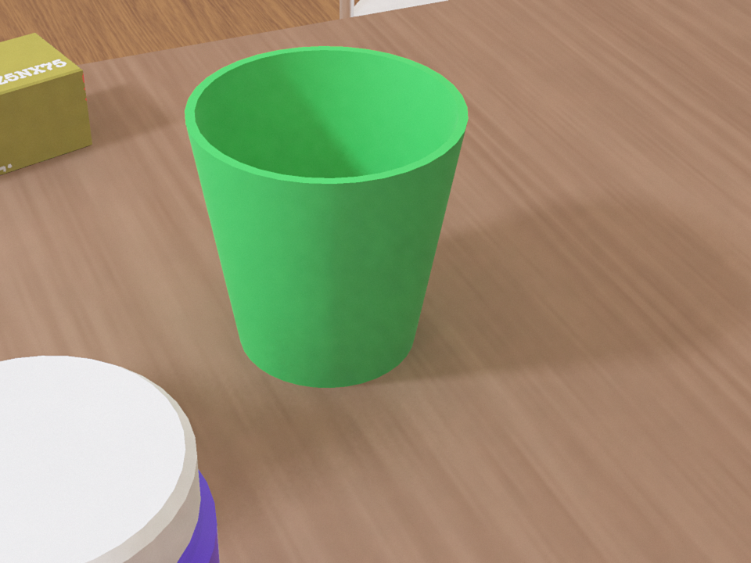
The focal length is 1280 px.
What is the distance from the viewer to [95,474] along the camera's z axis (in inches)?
8.97

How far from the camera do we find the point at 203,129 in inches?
16.00

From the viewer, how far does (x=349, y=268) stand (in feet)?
1.276

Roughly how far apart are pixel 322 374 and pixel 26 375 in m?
0.181

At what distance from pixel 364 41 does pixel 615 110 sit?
0.133 m

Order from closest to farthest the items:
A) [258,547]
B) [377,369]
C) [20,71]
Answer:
[258,547], [377,369], [20,71]

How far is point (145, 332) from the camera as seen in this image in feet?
1.472

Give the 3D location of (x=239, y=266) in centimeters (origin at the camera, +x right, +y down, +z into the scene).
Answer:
(-4.3, -0.5, 40.3)

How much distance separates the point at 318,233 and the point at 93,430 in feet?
0.496

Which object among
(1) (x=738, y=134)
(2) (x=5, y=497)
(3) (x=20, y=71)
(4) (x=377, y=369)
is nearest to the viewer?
(2) (x=5, y=497)

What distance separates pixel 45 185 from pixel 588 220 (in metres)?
0.220

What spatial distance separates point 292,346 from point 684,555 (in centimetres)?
13.7

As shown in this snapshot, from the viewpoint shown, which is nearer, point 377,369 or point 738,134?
point 377,369

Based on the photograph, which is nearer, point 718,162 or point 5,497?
point 5,497

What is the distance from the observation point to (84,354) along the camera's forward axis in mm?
438

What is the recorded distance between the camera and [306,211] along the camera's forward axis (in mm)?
372

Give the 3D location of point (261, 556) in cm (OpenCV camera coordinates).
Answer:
(-3.3, 7.9, 36.8)

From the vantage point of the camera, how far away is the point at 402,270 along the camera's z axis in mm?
401

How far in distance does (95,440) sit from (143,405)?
0.012 meters

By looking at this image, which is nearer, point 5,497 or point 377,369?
point 5,497

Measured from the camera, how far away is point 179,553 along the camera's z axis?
22.9cm

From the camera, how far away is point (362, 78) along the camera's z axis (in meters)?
0.436

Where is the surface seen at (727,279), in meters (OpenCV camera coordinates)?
(0.132, -0.001, 0.481)
